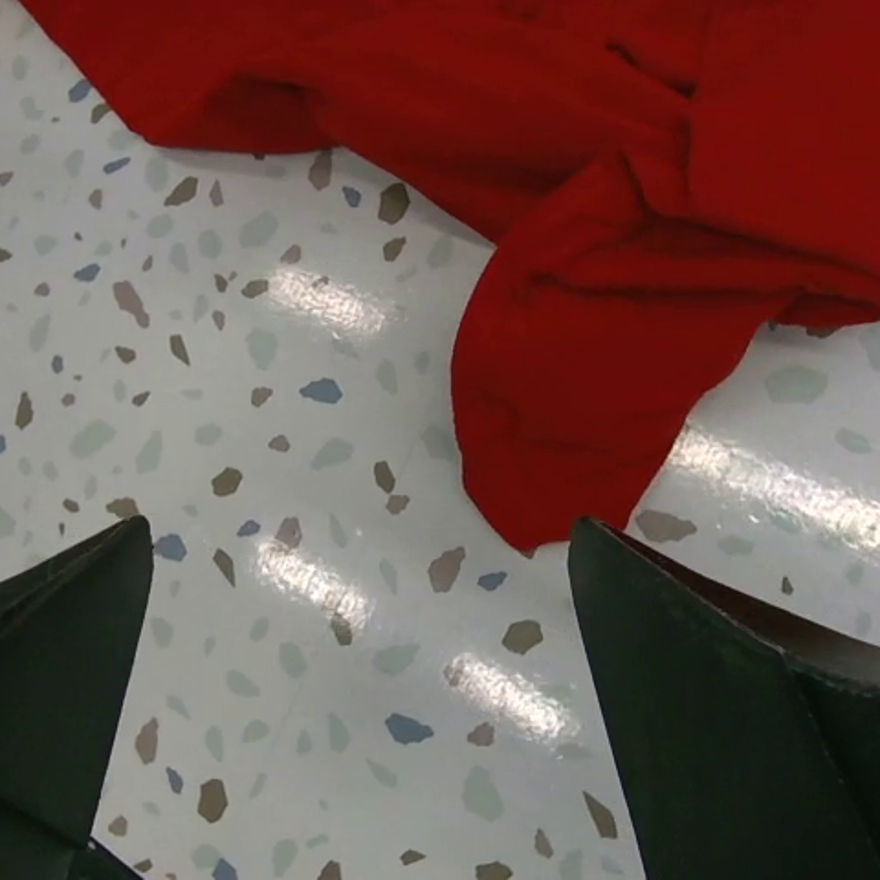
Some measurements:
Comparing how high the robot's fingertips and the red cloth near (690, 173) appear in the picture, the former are lower.
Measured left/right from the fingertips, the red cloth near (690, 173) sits 9.4 cm to the right.
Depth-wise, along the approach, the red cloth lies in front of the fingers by 11.0 cm.
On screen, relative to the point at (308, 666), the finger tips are higher.
